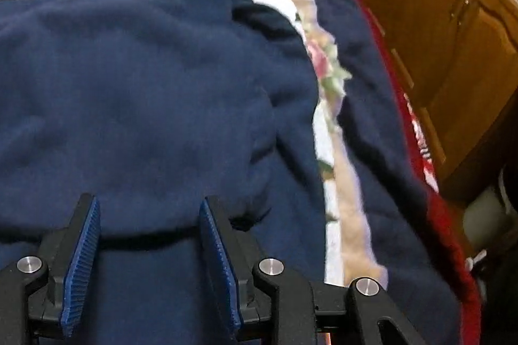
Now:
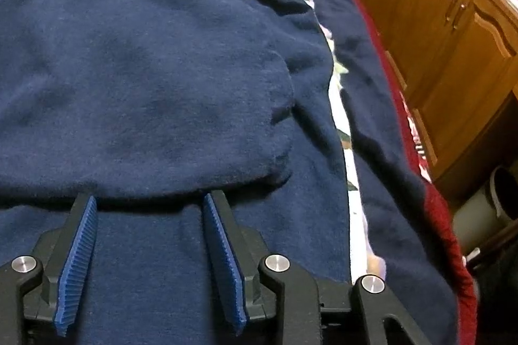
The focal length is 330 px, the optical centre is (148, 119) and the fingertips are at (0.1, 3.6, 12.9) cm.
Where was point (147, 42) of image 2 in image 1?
[135, 83]
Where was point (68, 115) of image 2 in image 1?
[63, 156]
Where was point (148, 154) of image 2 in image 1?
[135, 194]
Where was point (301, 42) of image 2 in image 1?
[287, 72]
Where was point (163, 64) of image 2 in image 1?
[151, 105]
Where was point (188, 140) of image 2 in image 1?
[171, 181]
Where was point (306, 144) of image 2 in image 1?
[287, 178]
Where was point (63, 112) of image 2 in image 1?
[59, 152]
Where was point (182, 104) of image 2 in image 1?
[167, 145]
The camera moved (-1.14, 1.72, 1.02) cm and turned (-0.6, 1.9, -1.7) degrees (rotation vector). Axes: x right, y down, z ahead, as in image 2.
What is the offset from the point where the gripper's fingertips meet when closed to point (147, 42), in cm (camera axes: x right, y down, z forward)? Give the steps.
In image 1: (135, 83)
Lens distortion: small
Without the rotation = (135, 83) rotated by (0.6, -1.9, 1.7) degrees = (125, 79)
Parallax in y = 79 - 42 = 37 px
Pixels from centre = 79 - 119 = -40 px
Depth = (focal length * move down - pixels from centre * move ahead) / parallax = (330 * 1.72 - (-40) * 1.02) / 37 = (567.6 - (-40.8)) / 37 = 608.4 / 37 = 16.4 cm
Right of the camera = (x - centre x) * depth / focal length = (147 - 148) * 16.4 / 330 = 0.0 cm
Down from the camera = (y - centre y) * depth / focal length = (42 - 119) * 16.4 / 330 = -3.8 cm
Offset = (right, down, depth) - fingertips = (0.0, -3.8, 16.4) - (0.1, 3.6, 12.9) = (-0.1, -7.4, 3.5) cm
Between the fingers? no
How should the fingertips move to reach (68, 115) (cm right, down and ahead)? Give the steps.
In image 1: (63, 156)
Lens distortion: small
Without the rotation = (63, 156) rotated by (0.6, -1.9, 1.7) degrees = (50, 150)
Parallax in y = 150 - 115 = 35 px
Pixels from centre = 150 - 119 = 31 px
Depth = (focal length * move down - pixels from centre * move ahead) / parallax = (330 * 1.72 - 31 * 1.02) / 35 = (567.6 - 31.62) / 35 = 535.98 / 35 = 15.3 cm
Right of the camera = (x - centre x) * depth / focal length = (68 - 148) * 15.3 / 330 = -3.7 cm
Down from the camera = (y - centre y) * depth / focal length = (115 - 119) * 15.3 / 330 = -0.2 cm
Offset = (right, down, depth) - fingertips = (-3.7, -0.2, 15.3) - (0.1, 3.6, 12.9) = (-3.8, -3.8, 2.4) cm
Between the fingers? no
